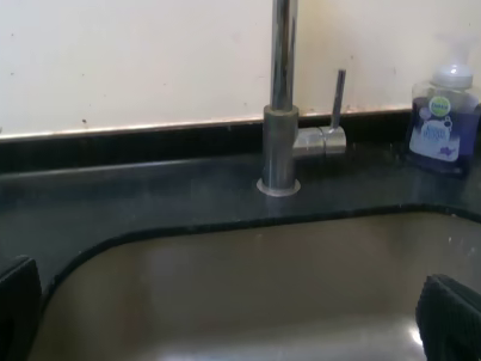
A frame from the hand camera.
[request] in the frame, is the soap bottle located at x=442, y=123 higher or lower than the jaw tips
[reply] The soap bottle located at x=442, y=123 is higher in the frame.
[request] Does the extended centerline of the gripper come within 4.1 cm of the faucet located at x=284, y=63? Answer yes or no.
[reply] No.
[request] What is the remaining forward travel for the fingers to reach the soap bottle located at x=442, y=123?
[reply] The soap bottle located at x=442, y=123: 27.9 cm.
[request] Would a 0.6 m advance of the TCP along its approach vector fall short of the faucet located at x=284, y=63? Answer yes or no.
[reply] No.
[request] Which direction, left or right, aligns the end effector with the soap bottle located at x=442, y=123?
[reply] Pretty sure it's right.
